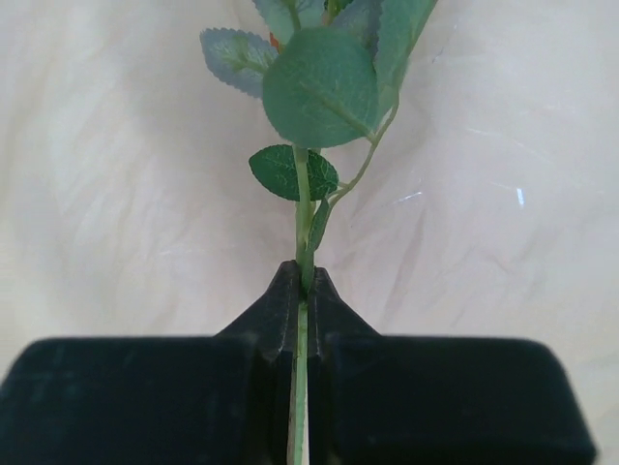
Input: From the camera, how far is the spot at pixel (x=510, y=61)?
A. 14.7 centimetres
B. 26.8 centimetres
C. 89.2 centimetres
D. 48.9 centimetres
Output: A.
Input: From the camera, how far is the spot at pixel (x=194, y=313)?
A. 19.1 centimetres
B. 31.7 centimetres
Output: A.
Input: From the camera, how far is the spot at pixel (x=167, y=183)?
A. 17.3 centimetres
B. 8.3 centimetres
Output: A.
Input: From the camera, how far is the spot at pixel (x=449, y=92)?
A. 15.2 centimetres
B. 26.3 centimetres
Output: A.
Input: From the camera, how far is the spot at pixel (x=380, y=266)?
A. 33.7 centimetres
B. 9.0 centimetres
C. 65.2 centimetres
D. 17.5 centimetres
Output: D.
